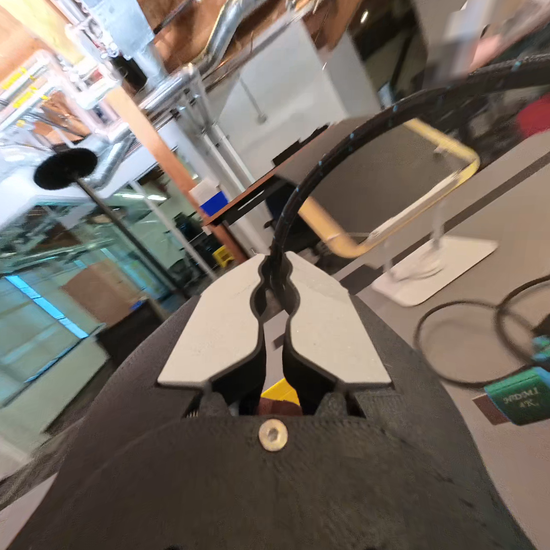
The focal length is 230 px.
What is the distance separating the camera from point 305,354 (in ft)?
0.231

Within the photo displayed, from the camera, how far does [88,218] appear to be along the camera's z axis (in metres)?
4.181

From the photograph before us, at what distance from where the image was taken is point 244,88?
4.041 m

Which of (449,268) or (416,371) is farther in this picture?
(449,268)

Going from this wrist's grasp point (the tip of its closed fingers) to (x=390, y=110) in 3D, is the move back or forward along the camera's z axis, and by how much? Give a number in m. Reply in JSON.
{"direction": "back", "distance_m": 0.060}

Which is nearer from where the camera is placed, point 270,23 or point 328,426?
point 328,426

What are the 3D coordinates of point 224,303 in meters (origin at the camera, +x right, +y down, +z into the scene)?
(-0.020, 0.011, 0.090)

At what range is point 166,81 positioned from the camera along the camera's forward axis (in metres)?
2.503

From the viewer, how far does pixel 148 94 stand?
8.374ft

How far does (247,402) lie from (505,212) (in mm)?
736

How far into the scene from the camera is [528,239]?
45.4 cm

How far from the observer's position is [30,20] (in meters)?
1.587

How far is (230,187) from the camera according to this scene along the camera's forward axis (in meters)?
4.396

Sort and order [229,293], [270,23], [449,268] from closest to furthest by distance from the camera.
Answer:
1. [229,293]
2. [449,268]
3. [270,23]

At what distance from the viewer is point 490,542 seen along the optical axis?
37 mm

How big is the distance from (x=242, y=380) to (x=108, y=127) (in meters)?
3.528

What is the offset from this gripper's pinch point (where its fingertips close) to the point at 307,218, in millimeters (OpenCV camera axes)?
(77, -122, 399)

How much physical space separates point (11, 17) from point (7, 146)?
1060 millimetres

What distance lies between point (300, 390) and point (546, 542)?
1.067 ft

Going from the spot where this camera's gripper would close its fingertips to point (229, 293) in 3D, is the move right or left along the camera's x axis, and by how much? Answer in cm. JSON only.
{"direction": "left", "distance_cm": 1.9}

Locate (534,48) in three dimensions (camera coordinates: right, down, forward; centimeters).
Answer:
(238.6, -207.6, 211.8)

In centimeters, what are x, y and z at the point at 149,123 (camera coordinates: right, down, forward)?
(-131.0, -159.3, 241.8)

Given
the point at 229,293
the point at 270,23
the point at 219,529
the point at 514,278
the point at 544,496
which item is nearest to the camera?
the point at 219,529

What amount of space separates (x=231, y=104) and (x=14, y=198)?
133.17 inches

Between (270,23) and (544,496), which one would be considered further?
(270,23)

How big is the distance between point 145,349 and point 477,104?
332.3 cm

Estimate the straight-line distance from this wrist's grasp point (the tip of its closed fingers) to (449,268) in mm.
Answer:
534
